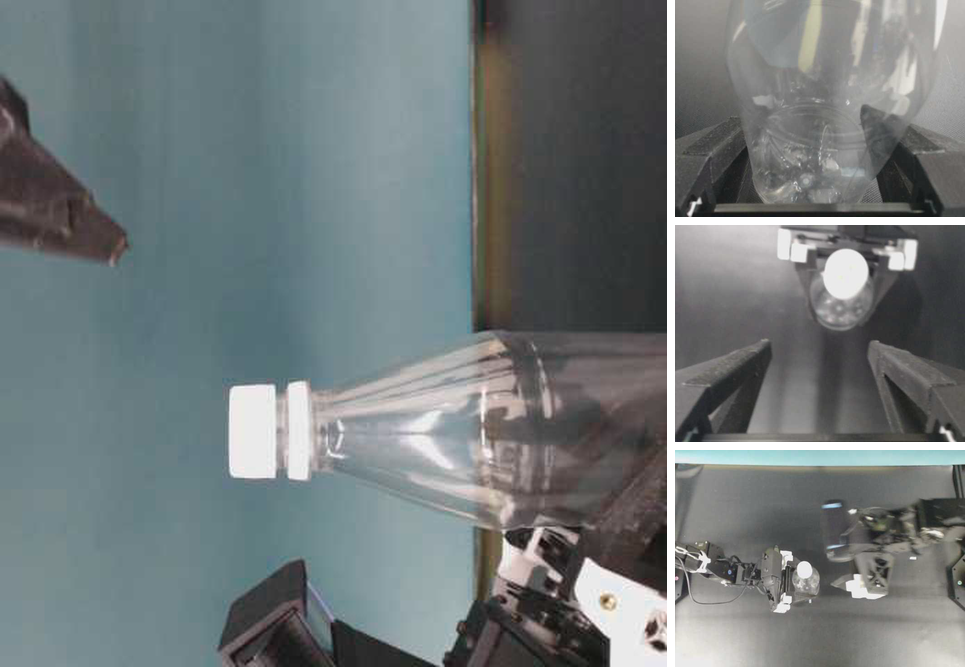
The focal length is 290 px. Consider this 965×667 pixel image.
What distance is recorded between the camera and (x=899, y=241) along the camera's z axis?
1.145 ft

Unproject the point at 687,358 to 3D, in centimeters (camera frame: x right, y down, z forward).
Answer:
(-19.2, 3.1, 43.0)

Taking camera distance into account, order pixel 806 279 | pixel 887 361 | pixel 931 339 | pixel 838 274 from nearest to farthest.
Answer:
pixel 887 361
pixel 838 274
pixel 806 279
pixel 931 339

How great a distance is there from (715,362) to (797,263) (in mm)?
240

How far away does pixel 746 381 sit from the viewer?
12.6cm

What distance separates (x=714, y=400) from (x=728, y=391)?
11mm

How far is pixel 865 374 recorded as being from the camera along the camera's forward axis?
0.41m

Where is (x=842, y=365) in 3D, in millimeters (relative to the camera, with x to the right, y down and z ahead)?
(34, 39, 415)

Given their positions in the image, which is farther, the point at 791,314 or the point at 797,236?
the point at 791,314

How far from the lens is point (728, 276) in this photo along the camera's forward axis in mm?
434

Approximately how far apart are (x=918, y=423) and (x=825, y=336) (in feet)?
1.00

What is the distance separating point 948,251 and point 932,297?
0.07 metres

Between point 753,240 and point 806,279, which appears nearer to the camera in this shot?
point 806,279

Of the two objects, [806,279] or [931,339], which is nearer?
[806,279]

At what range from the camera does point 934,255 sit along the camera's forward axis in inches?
16.36

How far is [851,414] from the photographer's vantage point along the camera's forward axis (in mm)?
409

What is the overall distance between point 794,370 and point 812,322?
7.4 centimetres

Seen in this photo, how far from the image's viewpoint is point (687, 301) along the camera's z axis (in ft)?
1.43

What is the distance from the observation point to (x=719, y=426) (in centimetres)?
11.7

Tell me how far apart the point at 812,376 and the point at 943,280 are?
22.8 cm

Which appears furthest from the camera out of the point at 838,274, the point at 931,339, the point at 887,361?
the point at 931,339

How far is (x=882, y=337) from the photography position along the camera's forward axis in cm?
41.5

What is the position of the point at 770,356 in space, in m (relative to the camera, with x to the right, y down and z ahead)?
(-0.025, 0.010, 0.155)
